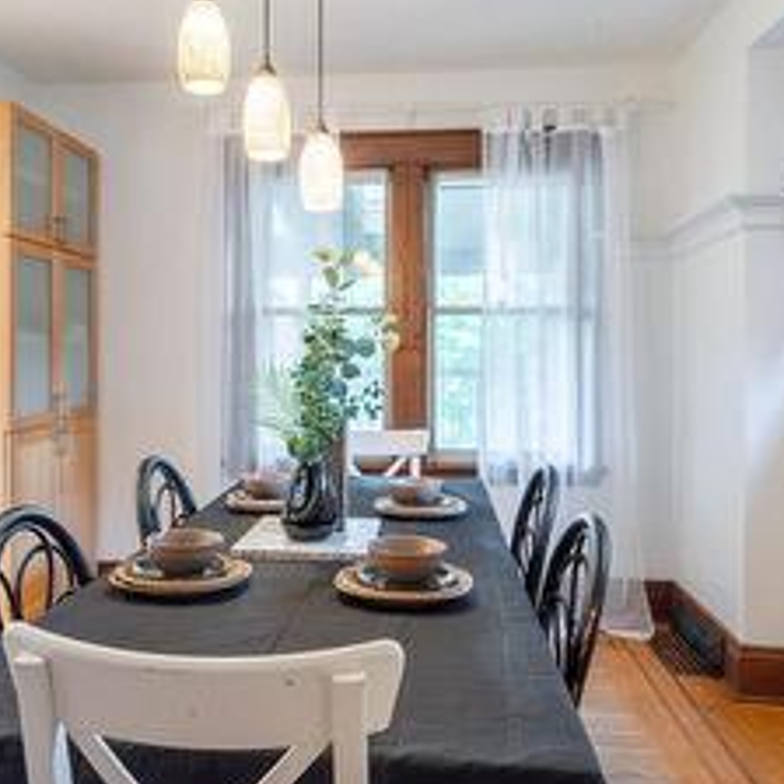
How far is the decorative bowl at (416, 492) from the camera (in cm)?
268.6
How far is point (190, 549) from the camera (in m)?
1.80
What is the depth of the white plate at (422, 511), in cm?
256.7
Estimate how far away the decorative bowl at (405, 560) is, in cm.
173.9
